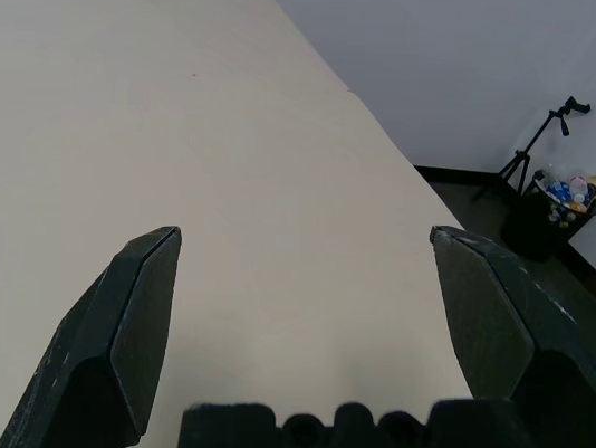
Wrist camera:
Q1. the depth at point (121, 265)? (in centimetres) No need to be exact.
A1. Depth: 9 cm.

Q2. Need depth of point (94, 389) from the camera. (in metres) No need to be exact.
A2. Close to 0.07 m.

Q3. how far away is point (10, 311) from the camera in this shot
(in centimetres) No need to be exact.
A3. Its depth is about 15 cm.

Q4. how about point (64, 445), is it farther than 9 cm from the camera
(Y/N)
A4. N

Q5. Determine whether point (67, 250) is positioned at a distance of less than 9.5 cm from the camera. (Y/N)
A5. N

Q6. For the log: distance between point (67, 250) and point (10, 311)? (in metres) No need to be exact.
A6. It's about 0.03 m.

